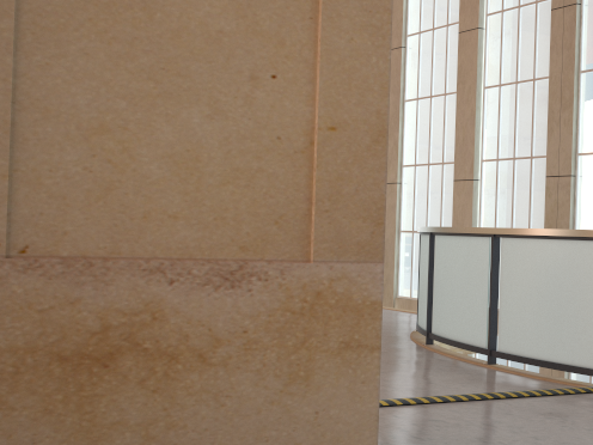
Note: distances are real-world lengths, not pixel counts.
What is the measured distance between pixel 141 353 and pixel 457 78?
19.4m

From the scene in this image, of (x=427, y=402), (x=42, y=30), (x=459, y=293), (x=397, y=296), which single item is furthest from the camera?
(x=397, y=296)

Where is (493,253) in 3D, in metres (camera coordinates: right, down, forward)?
(2.51, 0.39, 13.33)

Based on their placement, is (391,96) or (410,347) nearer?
(410,347)

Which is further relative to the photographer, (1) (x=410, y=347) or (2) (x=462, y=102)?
(2) (x=462, y=102)

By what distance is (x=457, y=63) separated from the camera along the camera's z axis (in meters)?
25.1

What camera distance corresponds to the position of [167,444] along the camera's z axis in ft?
21.4

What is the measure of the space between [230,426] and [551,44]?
55.4ft

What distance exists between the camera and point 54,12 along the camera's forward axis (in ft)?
20.4

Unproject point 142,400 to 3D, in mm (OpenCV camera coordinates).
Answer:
(-913, 1063, 6439)

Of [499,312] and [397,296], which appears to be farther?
[397,296]

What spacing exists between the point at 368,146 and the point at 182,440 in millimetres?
2263

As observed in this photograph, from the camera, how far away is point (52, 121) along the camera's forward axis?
245 inches

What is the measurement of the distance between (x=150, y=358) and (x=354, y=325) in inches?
55.7

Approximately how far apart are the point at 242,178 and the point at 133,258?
86 centimetres

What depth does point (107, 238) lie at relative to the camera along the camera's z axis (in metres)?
6.36

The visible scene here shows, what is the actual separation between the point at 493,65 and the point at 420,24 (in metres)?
3.38

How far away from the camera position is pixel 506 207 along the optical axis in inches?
912

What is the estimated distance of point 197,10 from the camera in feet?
21.6

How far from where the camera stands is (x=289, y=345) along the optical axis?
6868mm

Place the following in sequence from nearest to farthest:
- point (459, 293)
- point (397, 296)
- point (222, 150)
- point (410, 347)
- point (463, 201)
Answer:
point (222, 150)
point (459, 293)
point (410, 347)
point (463, 201)
point (397, 296)

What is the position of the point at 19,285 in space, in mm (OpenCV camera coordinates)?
(-1548, 353, 6113)

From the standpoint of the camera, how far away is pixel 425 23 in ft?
86.6
